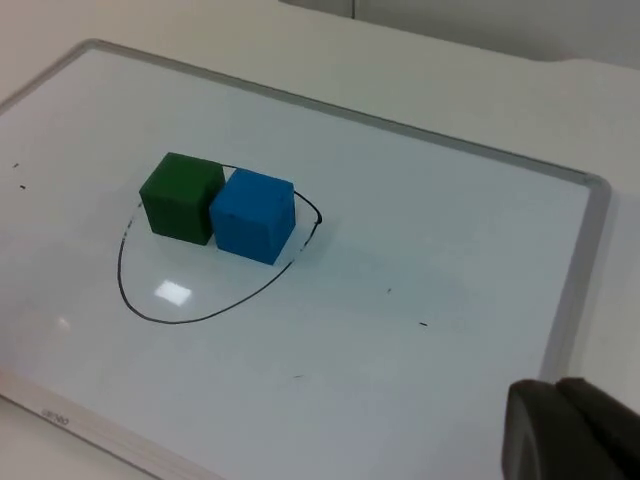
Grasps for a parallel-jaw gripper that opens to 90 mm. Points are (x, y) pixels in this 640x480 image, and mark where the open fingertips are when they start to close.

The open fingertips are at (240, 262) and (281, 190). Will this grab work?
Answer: Yes

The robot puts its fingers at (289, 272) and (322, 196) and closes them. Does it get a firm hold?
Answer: No

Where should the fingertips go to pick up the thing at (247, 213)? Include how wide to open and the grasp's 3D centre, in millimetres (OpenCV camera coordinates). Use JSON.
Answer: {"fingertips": [[241, 261], [297, 196]], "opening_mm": 83, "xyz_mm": [-39, -24, 484]}

